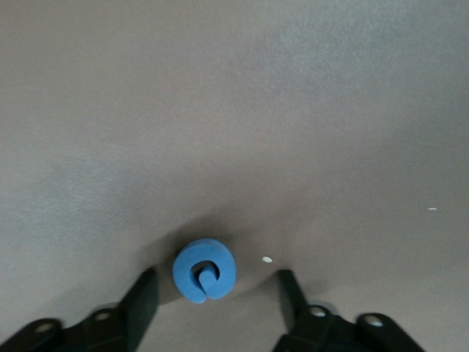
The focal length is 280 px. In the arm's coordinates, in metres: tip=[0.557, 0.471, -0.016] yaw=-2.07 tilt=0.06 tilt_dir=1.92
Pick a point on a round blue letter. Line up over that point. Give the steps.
Round blue letter: pixel (204, 270)
Where the gripper would land: (217, 280)
Offset right in the image ≈ -0.003 m
Offset up in the image ≈ 0.019 m
Image right, in the arm's axes = (cos(yaw), sin(yaw)) = (cos(-2.07), sin(-2.07)) = (-0.479, -0.878)
Image up, in the arm's axes = (-sin(yaw), cos(yaw)) = (0.878, -0.479)
Move = offset right * image right + offset up * image up = -0.003 * (-0.479, -0.878) + 0.019 * (0.878, -0.479) = (0.018, -0.006) m
Goal = tip + move = (0.557, 0.471) + (0.018, -0.006) = (0.575, 0.465) m
Distance to move = sqrt(0.018^2 + (-0.006)^2) = 0.019 m
Lined up before the move (within 0.02 m)? 0.019 < 0.02, so yes
